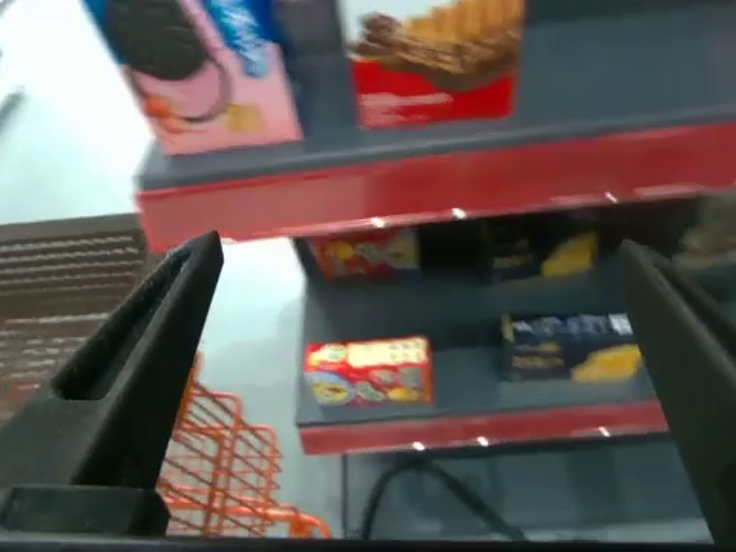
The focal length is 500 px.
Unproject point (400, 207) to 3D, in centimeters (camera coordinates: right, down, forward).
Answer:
(2.1, -4.4, 32.2)

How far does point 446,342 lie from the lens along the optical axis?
2.423 feet

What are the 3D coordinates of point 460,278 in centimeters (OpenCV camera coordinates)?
(14.9, 0.4, 80.1)

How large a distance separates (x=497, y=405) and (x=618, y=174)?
0.437 m

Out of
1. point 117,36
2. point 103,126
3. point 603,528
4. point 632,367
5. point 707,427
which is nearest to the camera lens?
point 707,427

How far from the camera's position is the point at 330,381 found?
0.675 m

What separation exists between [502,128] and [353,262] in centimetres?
51.3

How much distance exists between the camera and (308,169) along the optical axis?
31.9cm

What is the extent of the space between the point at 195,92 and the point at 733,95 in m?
0.335

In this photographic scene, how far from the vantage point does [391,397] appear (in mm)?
710

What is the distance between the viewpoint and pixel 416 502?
103.8cm

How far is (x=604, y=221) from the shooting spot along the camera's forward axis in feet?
2.440

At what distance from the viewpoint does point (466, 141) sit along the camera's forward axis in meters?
0.312

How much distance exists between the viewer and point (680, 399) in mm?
94

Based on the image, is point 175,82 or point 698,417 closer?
point 698,417

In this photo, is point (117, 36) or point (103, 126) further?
point (103, 126)

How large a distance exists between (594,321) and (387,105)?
0.426 metres

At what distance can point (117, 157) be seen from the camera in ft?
6.712

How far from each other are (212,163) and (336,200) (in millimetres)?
86

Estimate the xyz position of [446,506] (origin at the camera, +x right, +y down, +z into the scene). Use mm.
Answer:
(164, 477, 1024)

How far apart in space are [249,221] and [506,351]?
426 millimetres

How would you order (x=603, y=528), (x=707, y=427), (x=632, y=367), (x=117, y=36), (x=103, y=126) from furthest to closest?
(x=103, y=126), (x=603, y=528), (x=632, y=367), (x=117, y=36), (x=707, y=427)
